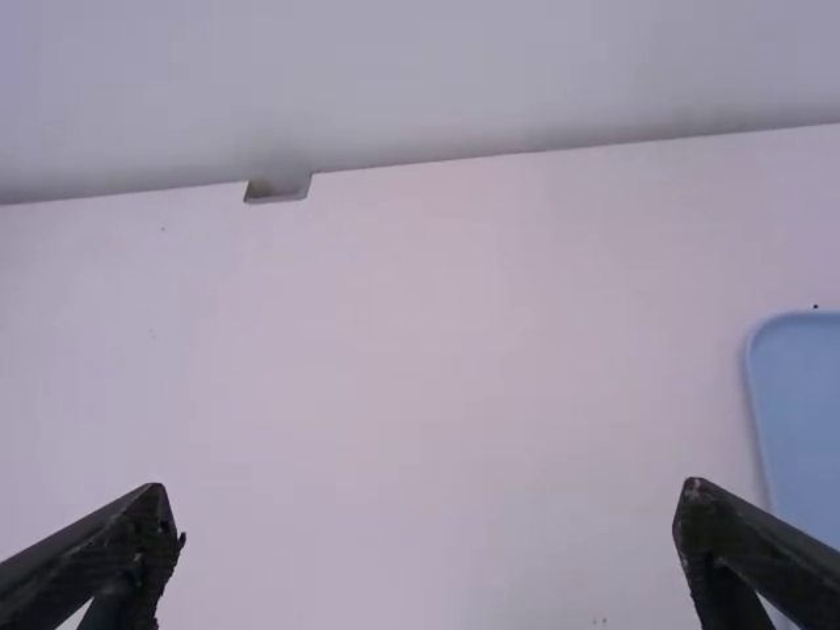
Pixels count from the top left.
Should the TCP slide left or right to align with the blue tray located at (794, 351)?
Answer:
right
Going 9 centimeters along the direction the fingers point: short of the blue tray still? Answer yes or no.
Answer:
yes
